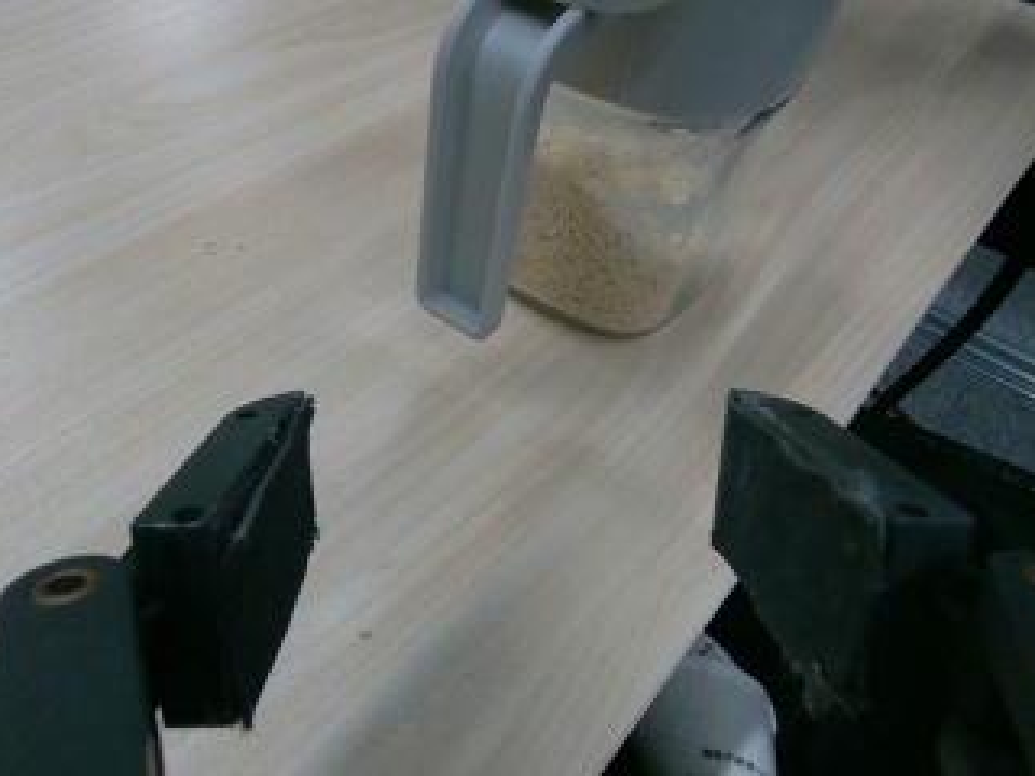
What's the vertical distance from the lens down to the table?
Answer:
14.4 cm
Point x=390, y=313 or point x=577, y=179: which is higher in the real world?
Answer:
Point x=577, y=179
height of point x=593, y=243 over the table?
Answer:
3.2 cm
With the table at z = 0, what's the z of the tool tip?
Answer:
5.1 cm
